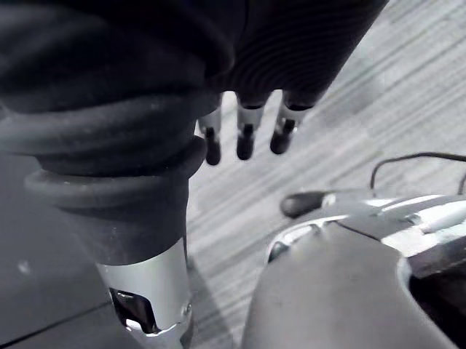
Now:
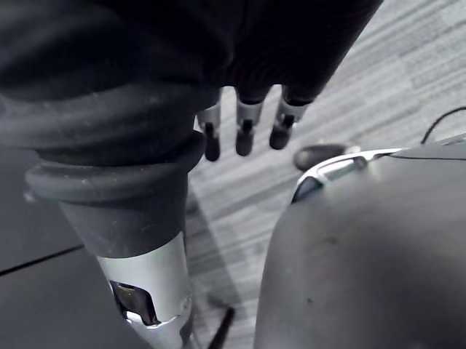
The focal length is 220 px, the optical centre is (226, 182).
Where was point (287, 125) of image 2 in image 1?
moved
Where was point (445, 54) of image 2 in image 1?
[390, 107]
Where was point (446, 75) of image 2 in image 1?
[396, 124]
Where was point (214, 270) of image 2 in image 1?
[215, 336]
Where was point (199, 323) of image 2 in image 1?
out of view
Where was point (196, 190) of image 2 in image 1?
[193, 247]
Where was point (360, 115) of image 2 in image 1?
[332, 164]
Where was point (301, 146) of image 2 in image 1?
[285, 195]
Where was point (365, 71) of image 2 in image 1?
[327, 128]
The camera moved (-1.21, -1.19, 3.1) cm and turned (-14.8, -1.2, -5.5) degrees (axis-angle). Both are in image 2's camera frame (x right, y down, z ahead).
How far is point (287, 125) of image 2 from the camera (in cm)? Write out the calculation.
In image 1: it moved, so can't triangulate
Estimated depth ~ 16.8 cm
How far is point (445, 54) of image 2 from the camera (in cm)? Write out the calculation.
In image 1: (390, 107)
Lens distortion: too large to triangulate
Estimated depth ~ 42.8 cm
